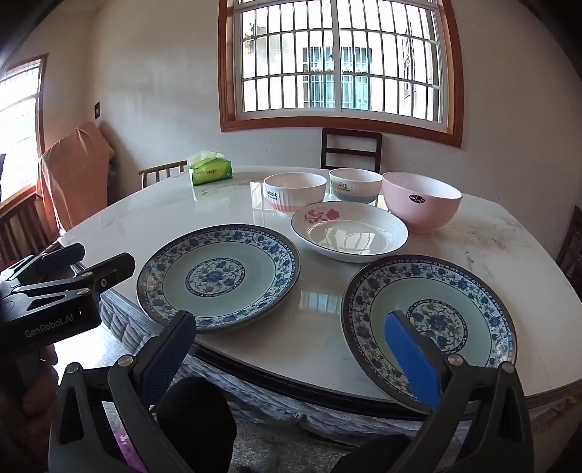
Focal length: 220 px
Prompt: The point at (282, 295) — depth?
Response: ~197 mm.

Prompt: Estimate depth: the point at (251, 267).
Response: ~266 mm.

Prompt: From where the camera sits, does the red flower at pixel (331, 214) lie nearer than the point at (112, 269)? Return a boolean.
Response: False

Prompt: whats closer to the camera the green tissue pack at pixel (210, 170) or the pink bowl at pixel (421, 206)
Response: The pink bowl.

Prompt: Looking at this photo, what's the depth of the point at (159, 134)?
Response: ~1468 mm.

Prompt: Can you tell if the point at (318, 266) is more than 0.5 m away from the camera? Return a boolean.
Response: False

